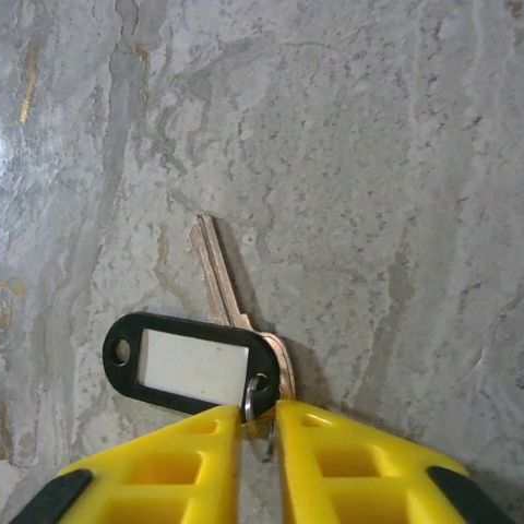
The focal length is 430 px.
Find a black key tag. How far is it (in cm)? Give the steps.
Position in the image: (189, 366)
Edge pixels: (184, 411), (199, 322)
Size in the image = sqrt((199 - 184)^2 + (411 - 322)^2) = 90 px
Actual size: about 2.2 cm
Distance = focal length * actual size / size in the image = 430 * 2.2 / 90 = 10.5 cm
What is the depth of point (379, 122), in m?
0.099
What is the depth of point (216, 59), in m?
0.115
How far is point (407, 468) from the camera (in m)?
0.063
